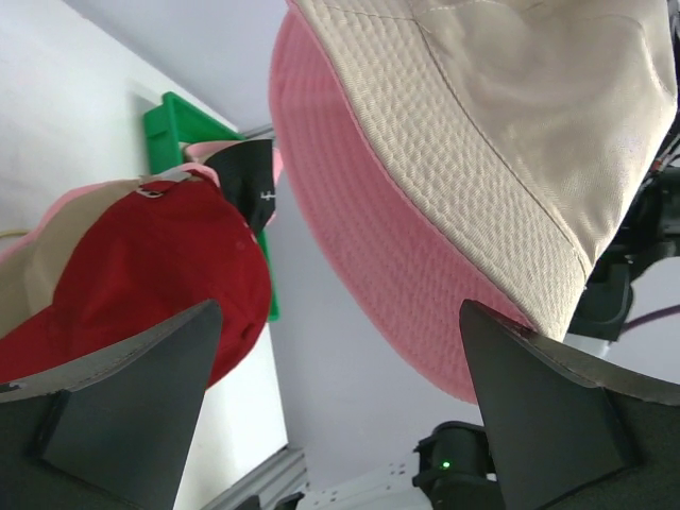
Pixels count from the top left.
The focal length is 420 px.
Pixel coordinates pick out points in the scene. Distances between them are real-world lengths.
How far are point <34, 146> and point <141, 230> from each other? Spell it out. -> twenty-eight centimetres
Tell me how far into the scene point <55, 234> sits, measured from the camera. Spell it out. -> thirty centimetres
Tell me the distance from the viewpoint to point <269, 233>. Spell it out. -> ninety-seven centimetres
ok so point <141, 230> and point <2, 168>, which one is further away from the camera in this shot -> point <2, 168>
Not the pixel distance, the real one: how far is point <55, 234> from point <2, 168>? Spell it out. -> twenty centimetres
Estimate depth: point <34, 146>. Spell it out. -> forty-six centimetres
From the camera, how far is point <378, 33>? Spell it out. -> twelve centimetres
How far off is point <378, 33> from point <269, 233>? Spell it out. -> eighty-eight centimetres
